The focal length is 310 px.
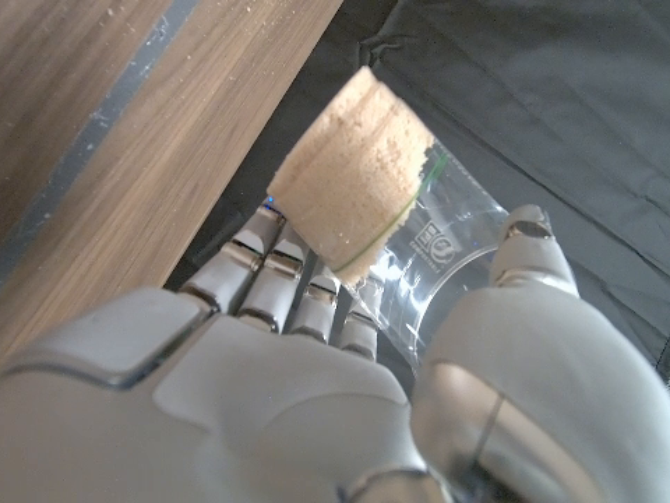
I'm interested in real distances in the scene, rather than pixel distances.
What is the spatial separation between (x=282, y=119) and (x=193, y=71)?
9.79 inches

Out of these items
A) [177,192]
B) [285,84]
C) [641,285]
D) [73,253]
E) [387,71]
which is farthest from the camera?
[641,285]

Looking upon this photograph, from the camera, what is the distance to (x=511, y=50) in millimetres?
563

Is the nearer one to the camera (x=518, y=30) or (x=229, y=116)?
(x=229, y=116)

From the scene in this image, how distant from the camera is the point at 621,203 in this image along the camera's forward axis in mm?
585

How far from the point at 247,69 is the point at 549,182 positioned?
538 millimetres

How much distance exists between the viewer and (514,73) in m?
0.562

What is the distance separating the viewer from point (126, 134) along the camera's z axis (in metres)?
0.219

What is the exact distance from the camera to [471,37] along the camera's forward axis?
552mm

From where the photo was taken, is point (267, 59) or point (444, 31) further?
point (444, 31)

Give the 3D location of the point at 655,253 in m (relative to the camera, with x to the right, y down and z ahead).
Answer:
(0.629, 0.004, 0.588)

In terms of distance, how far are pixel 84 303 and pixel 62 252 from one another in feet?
0.260

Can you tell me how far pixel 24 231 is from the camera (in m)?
0.184

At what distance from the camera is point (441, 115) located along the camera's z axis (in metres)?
0.531

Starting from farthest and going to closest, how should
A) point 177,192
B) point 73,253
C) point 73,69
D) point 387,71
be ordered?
point 387,71 → point 177,192 → point 73,253 → point 73,69

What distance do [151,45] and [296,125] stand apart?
30.6 cm

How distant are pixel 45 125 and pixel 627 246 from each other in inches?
32.37

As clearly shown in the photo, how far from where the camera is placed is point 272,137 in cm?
48.7

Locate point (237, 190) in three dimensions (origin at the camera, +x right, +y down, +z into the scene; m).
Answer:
(-0.145, -0.084, 0.474)

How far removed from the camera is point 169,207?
33.3 centimetres

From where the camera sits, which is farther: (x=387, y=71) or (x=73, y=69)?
(x=387, y=71)

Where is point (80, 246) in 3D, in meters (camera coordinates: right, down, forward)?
(-0.187, -0.003, 0.234)

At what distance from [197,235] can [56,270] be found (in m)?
0.237
